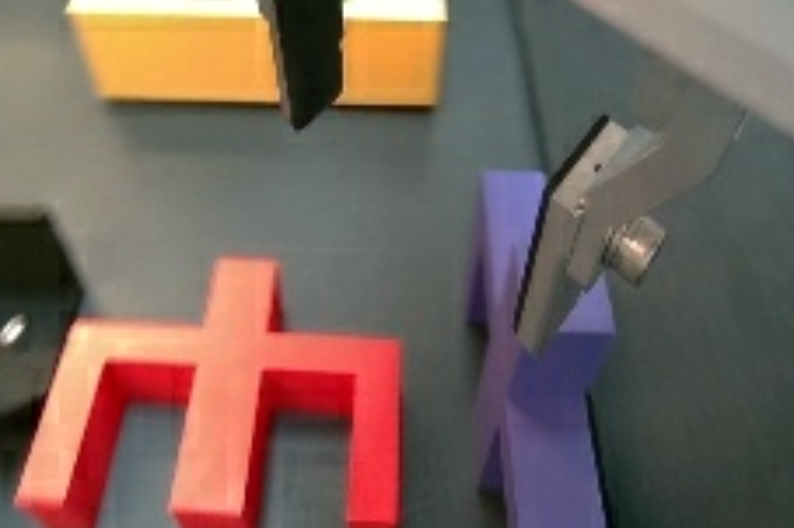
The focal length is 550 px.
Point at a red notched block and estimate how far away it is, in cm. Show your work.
Location: (232, 372)
Endpoints: (52, 393), (398, 409)
Size in pixels = sqrt((398 - 52)**2 + (409 - 393)**2) = 346 px
True size ~ 15.4 cm
Distance = focal length * true size / size in pixels = 550 * 15.4 / 346 = 24.5 cm
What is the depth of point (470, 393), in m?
0.28
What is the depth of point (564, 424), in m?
0.20
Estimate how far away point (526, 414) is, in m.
0.20
